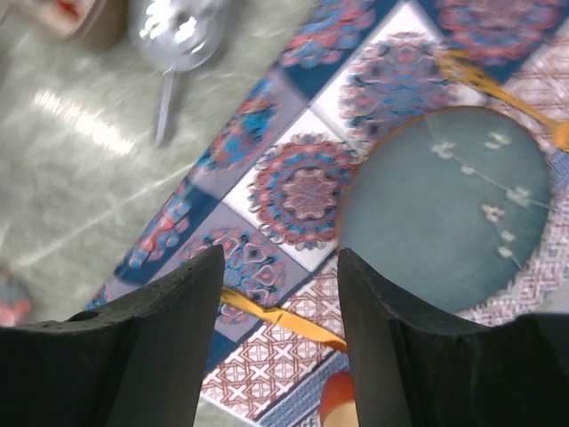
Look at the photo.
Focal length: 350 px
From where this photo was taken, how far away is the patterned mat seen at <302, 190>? 329 millimeters
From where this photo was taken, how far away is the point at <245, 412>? 411 millimeters
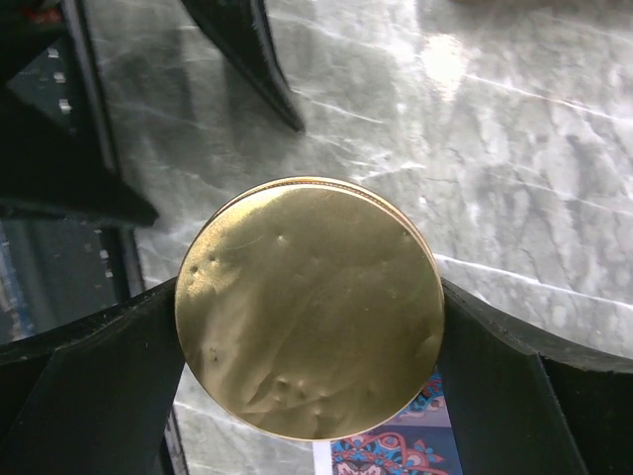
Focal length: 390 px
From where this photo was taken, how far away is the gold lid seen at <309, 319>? 112 millimeters
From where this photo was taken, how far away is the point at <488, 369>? 91 millimeters
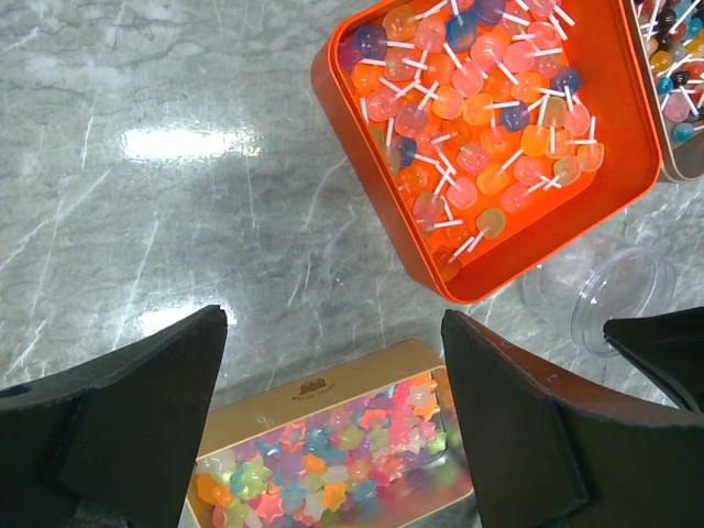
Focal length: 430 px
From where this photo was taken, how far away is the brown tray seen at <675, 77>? 337 millimeters
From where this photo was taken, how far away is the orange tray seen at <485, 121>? 308 millimeters
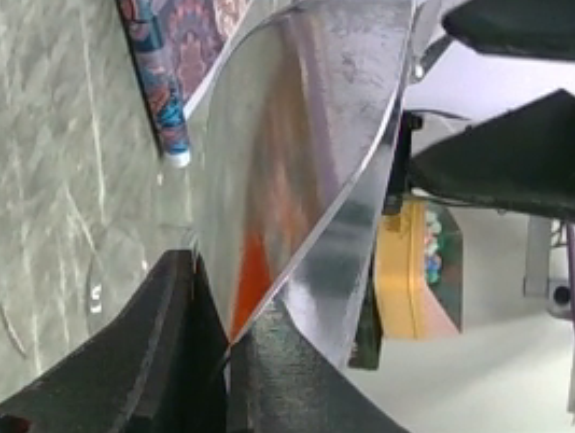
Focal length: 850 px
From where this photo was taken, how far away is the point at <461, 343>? 1399 millimeters
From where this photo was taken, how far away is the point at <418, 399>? 1508 millimeters
